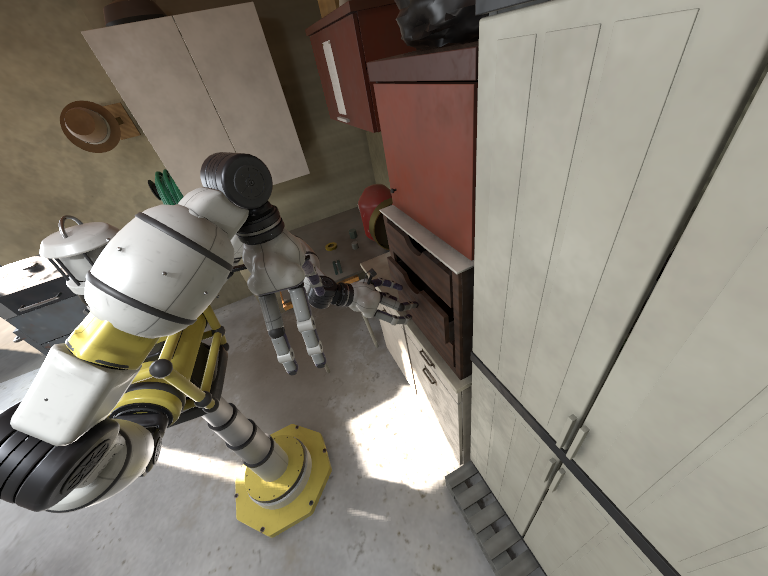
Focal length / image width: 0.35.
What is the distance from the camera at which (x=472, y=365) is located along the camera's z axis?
1037 mm

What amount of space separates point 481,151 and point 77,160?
3077 millimetres

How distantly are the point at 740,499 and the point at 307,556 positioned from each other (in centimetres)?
178.2

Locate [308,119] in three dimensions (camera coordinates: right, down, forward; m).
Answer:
(-0.572, -1.278, 2.234)

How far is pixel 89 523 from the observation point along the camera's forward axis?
1809 mm

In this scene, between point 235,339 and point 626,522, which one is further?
point 235,339

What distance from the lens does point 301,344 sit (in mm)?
2653

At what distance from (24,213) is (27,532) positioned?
2200 mm

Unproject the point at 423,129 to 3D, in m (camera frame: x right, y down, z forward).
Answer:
(0.104, -0.416, 0.773)

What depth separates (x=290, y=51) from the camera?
198.4 centimetres

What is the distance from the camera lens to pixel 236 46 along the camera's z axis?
62.66 inches

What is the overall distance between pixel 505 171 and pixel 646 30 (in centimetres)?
25.1

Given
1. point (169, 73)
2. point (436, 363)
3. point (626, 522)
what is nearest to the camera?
point (626, 522)

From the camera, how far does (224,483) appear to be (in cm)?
185.0

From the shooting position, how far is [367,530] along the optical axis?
1.542m

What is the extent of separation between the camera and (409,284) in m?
1.152

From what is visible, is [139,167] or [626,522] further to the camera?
[139,167]

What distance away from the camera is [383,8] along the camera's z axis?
111.2cm

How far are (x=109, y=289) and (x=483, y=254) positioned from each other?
0.678 metres

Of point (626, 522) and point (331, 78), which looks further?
point (331, 78)

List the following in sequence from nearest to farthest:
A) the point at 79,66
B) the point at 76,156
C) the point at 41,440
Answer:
the point at 41,440
the point at 79,66
the point at 76,156

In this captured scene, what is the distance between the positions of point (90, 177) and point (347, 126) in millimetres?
2049

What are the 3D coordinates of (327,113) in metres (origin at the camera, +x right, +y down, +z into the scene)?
(-0.434, -1.341, 2.265)
